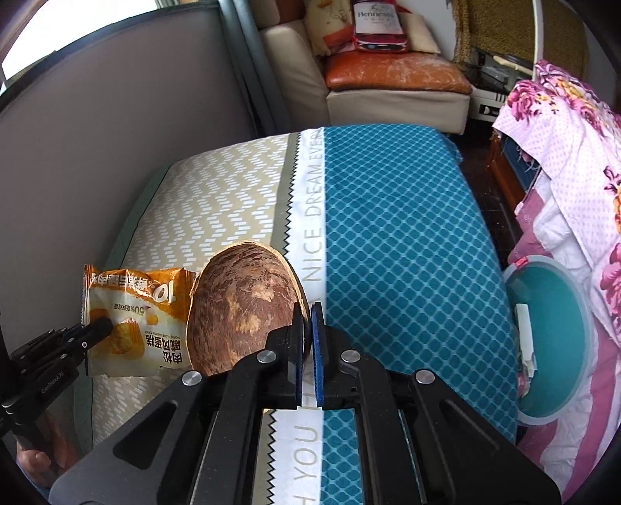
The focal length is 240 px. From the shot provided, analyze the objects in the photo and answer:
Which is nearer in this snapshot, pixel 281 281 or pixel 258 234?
pixel 281 281

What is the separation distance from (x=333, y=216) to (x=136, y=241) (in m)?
0.328

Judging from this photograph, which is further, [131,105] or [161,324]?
[131,105]

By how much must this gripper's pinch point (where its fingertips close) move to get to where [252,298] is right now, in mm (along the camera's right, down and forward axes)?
(-38, -4, 28)

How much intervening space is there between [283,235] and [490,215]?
92.1cm

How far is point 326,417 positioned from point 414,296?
128 millimetres

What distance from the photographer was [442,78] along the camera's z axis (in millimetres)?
660

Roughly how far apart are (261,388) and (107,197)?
53.7 centimetres

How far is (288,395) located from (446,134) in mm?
1273

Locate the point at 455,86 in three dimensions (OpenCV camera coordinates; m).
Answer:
(0.604, -0.662, 0.654)

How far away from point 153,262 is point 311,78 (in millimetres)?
887

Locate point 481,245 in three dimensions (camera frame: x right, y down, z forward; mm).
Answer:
(182, -5, 199)

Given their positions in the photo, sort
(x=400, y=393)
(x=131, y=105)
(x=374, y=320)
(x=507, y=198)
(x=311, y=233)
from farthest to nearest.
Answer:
(x=507, y=198) > (x=131, y=105) > (x=311, y=233) > (x=374, y=320) > (x=400, y=393)

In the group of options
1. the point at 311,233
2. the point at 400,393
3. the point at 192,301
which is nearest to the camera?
the point at 400,393

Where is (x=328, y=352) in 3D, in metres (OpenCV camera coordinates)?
(0.008, 0.038, 0.084)

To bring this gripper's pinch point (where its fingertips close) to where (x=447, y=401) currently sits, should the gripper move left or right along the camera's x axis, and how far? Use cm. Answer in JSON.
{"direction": "right", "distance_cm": 4.1}

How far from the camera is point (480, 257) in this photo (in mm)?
193

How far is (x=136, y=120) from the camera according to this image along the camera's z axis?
0.411 m

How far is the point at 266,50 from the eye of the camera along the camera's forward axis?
0.663 m

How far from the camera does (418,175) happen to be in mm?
270

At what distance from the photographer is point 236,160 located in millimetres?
376

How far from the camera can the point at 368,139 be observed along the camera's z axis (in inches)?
13.05

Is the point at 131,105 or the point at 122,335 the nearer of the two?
the point at 122,335

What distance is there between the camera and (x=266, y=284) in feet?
0.508

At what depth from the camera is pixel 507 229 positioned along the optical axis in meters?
0.696

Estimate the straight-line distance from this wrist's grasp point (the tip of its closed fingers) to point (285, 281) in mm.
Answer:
28

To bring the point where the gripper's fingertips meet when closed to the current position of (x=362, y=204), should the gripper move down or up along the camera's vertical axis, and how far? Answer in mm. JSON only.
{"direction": "up", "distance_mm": 88}
